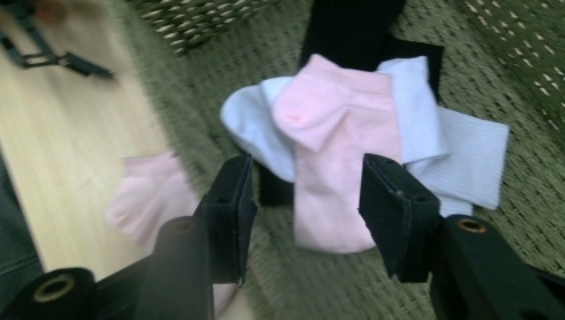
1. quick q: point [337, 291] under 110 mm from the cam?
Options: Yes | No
No
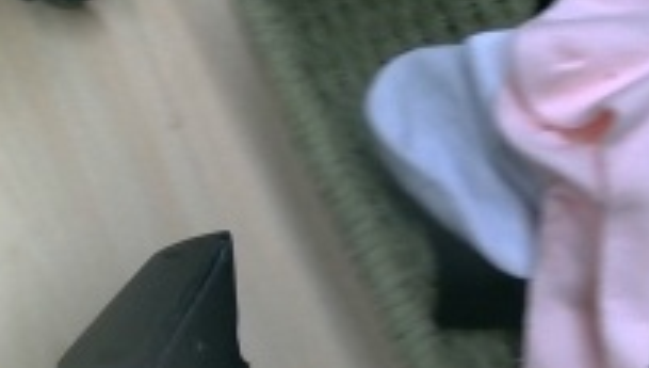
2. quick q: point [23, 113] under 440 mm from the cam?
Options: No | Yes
Yes
